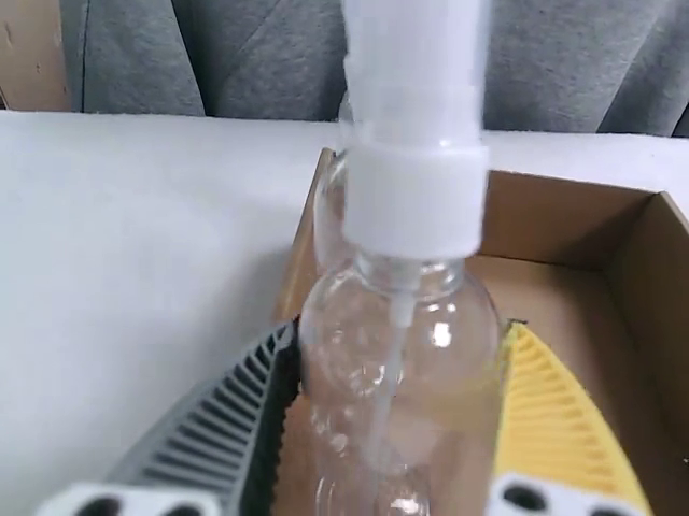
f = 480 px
(1) depth from camera for point (380, 325)
1. 0.044 m 2. 0.092 m
Solution: 2
(2) Say the depth of point (188, 91).
1. 0.641 m 2. 0.330 m
Solution: 2
(3) Determine whether point (537, 325) is located at a distance greater than 0.5 m from the camera.
1. Yes 2. No
Solution: 2
(4) point (405, 435) or point (121, 127) nearer to camera
1. point (405, 435) 2. point (121, 127)
Solution: 1
